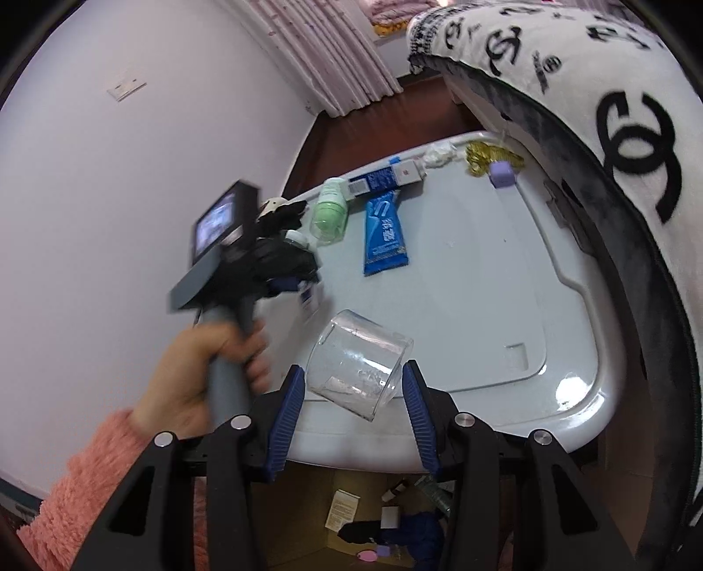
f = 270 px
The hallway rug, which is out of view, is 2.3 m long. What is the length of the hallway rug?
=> The hallway rug is 2.3 m long.
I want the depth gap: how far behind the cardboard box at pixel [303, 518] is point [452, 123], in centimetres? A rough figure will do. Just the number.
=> 58
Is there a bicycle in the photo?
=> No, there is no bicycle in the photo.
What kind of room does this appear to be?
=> A bedroom
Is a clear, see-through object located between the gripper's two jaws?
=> Yes, a clear object is between the jaws.
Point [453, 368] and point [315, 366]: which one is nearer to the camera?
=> point [315, 366]
